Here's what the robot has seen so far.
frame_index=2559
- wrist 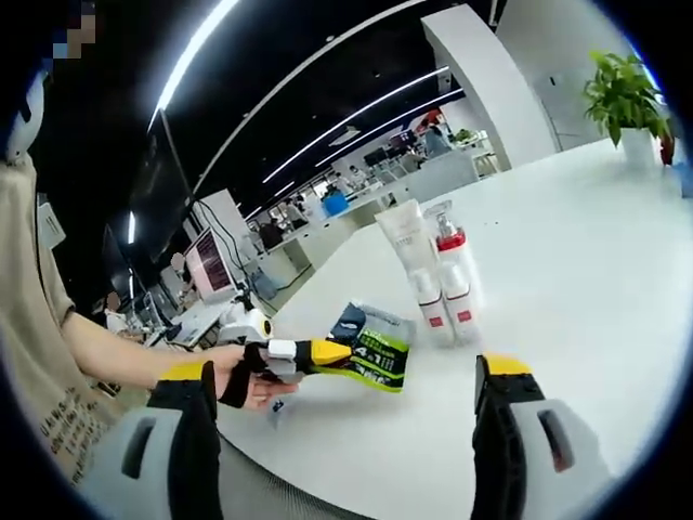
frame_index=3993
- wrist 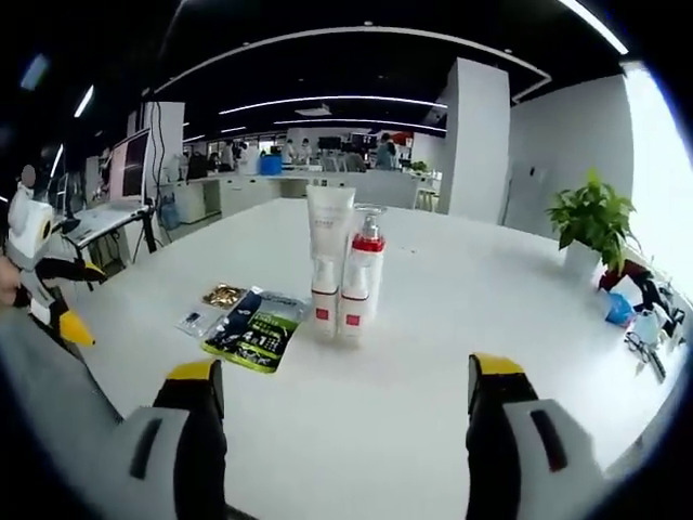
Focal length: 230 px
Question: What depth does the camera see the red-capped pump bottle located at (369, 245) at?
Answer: 265 millimeters

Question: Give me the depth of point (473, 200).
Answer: 2332 millimeters

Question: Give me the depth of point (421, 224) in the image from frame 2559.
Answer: 272 millimeters

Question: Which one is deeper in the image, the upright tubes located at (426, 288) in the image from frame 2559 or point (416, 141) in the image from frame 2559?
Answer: point (416, 141) in the image from frame 2559

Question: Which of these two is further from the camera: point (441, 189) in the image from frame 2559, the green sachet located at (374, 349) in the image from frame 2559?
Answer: point (441, 189) in the image from frame 2559

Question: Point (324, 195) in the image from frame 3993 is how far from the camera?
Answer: 268 millimeters

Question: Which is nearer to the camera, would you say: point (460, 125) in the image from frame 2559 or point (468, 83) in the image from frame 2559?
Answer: point (468, 83) in the image from frame 2559

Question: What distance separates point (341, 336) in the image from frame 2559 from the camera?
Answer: 284 millimeters

